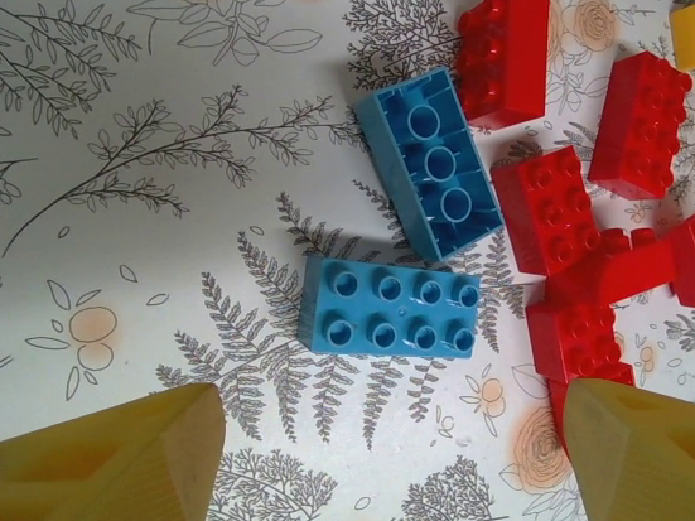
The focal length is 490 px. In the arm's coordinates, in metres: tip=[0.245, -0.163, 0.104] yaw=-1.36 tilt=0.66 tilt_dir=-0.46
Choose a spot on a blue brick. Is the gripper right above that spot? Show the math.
Blue brick: pixel (413, 121)
Going straight down, the gripper lands at: (283, 330)
Offset right in the image: about 0.044 m
Offset up in the image: about 0.076 m
Image right, in the arm's axes = (cos(yaw), sin(yaw)) = (cos(-1.36), sin(-1.36)) = (0.209, -0.978)
Image up, in the arm's axes = (-sin(yaw), cos(yaw)) = (0.978, 0.209)
Move = offset right * image right + offset up * image up = 0.044 * (0.209, -0.978) + 0.076 * (0.978, 0.209) = (0.084, -0.027) m
Target = tip + move = (0.245, -0.163) + (0.084, -0.027) = (0.329, -0.190) m
Distance to move = sqrt(0.084^2 + (-0.027)^2) = 0.088 m
Lined up (within 0.02 m)? 0.088 >= 0.02, so no
